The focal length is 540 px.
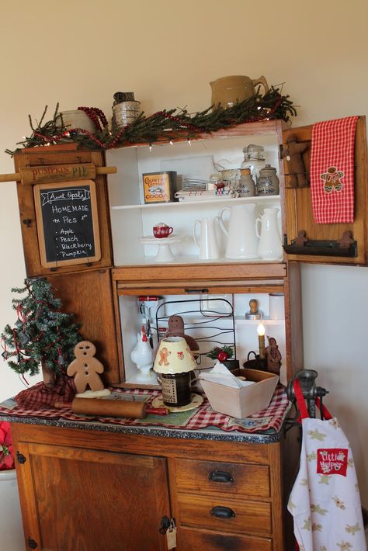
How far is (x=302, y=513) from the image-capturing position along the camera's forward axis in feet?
5.33

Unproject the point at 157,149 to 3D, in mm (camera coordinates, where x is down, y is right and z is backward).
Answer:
(-525, -108, -2232)

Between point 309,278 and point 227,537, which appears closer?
point 227,537

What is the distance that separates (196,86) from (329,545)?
1.77 metres

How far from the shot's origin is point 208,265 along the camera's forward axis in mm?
1960

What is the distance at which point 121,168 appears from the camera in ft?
7.08

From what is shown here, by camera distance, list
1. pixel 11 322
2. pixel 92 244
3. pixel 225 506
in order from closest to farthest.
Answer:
pixel 225 506, pixel 92 244, pixel 11 322

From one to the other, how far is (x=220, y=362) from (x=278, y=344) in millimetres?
250

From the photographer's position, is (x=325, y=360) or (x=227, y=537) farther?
(x=325, y=360)

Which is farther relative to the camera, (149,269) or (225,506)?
(149,269)

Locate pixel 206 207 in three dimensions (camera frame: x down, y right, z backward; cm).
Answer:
(-28, 9, -223)

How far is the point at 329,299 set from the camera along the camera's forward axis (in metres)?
2.17

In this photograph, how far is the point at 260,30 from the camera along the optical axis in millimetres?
2129

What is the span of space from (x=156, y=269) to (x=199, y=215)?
354 mm

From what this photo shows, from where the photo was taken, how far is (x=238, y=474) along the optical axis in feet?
5.56

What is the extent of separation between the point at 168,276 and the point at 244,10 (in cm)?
111

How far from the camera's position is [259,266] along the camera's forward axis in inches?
75.0

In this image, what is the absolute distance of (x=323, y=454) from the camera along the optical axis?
1.63 meters

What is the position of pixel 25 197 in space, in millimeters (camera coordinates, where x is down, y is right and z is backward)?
(-279, -567, -1915)

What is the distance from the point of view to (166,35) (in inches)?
88.8

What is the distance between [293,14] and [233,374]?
1398mm

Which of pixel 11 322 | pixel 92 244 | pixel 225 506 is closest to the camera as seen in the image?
pixel 225 506

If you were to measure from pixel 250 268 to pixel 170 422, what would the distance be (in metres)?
0.60
